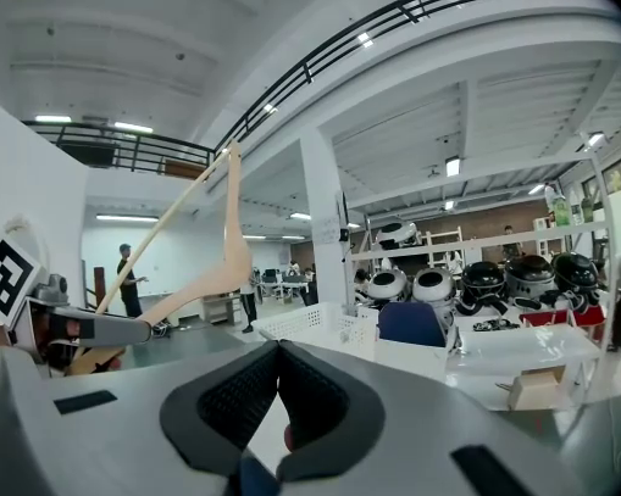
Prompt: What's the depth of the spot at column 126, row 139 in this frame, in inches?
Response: The depth is 77.0 in.

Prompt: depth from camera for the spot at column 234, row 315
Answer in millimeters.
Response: The camera is 4293 mm from the spot at column 234, row 315.

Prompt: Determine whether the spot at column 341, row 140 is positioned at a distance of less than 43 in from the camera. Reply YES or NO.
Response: NO

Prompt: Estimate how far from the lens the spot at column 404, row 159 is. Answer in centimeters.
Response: Somewhere near 275.8 cm.

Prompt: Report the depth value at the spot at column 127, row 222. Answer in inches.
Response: Somewhere near 108.6 in.

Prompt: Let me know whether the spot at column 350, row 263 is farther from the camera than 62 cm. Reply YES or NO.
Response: YES

